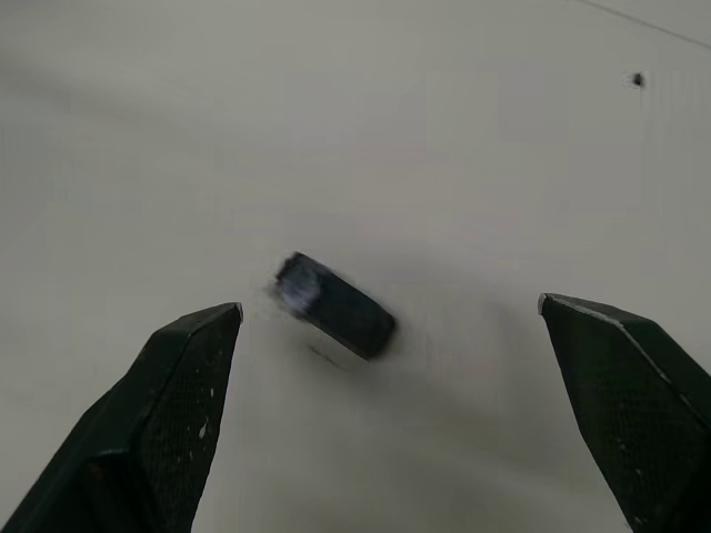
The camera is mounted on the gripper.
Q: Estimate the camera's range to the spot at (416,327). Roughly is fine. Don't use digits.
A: Thirteen centimetres
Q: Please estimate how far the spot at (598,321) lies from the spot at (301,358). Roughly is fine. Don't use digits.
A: Eight centimetres
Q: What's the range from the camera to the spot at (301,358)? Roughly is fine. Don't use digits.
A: Thirteen centimetres
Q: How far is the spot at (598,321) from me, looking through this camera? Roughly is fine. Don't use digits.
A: Eight centimetres
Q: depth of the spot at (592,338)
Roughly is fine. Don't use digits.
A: Eight centimetres
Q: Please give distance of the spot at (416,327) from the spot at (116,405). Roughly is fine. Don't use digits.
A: Nine centimetres
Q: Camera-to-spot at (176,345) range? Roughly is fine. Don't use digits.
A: Seven centimetres
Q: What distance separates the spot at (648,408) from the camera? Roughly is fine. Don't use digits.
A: Seven centimetres
